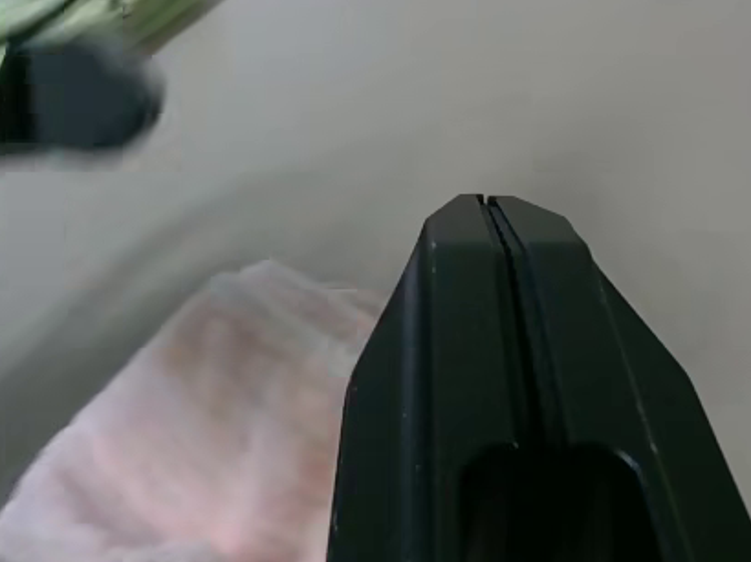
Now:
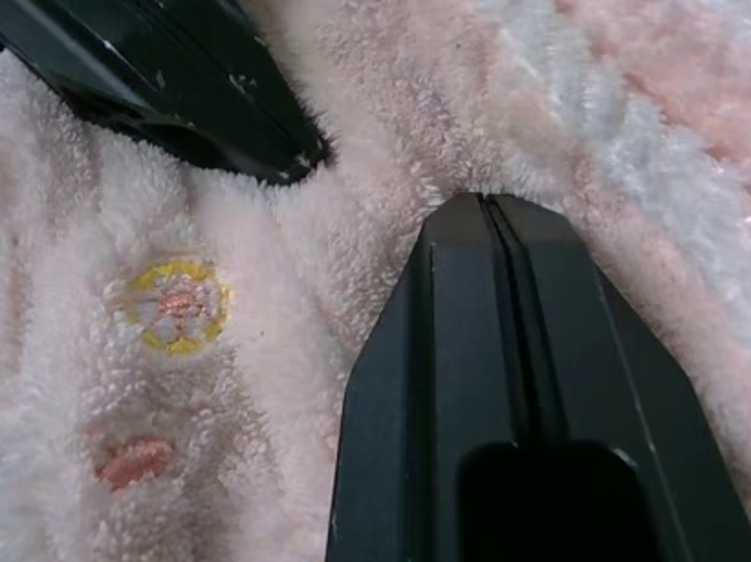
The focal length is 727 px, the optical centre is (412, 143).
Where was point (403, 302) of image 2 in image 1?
on the gripper
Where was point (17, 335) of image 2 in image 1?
out of view
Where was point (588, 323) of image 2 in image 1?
on the gripper
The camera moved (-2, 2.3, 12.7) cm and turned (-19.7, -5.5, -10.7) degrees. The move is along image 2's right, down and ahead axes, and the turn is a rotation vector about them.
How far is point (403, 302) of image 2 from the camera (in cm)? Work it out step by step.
Same point in image 1: it moves with the camera, so can't triangulate
Estimated depth ~ 7.2 cm
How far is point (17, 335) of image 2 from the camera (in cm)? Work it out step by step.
Same point in image 1: out of view, so can't triangulate
Estimated depth ~ 9.2 cm
